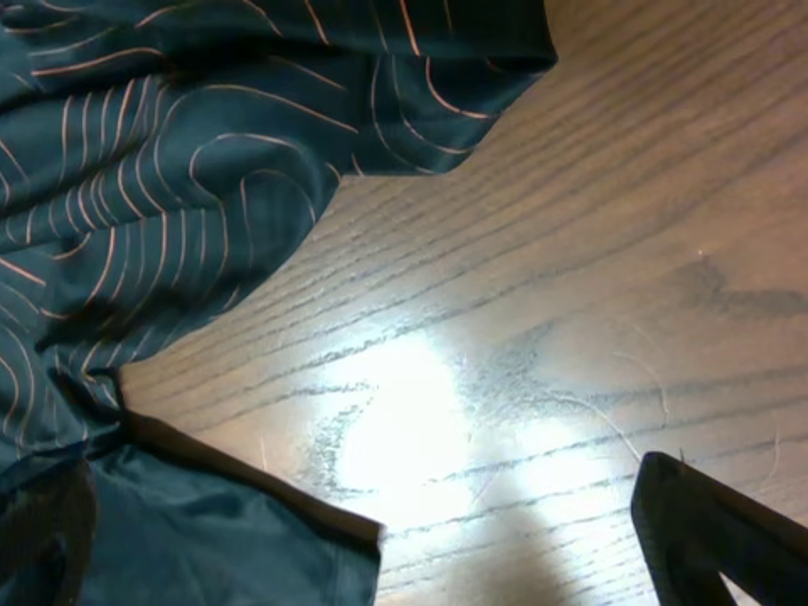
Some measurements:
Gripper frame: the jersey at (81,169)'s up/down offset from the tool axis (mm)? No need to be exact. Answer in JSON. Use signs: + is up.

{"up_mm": 30}

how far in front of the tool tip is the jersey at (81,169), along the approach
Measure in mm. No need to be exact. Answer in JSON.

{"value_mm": 141}

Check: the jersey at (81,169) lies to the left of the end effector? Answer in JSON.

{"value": true}

